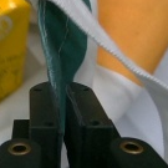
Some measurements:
farther from viewpoint the surface at (x=44, y=98) vs the teal-edged cloth seen at (x=66, y=35)	teal-edged cloth seen at (x=66, y=35)
farther from viewpoint the surface at (x=126, y=153) vs the surface at (x=0, y=41)	surface at (x=0, y=41)
farther from viewpoint the surface at (x=51, y=97) vs the surface at (x=123, y=34)	surface at (x=123, y=34)
farther from viewpoint the surface at (x=86, y=42) vs the surface at (x=19, y=82)	surface at (x=19, y=82)
straight-line distance the surface at (x=0, y=41) to the teal-edged cloth seen at (x=66, y=35) (centimeters)	4.0
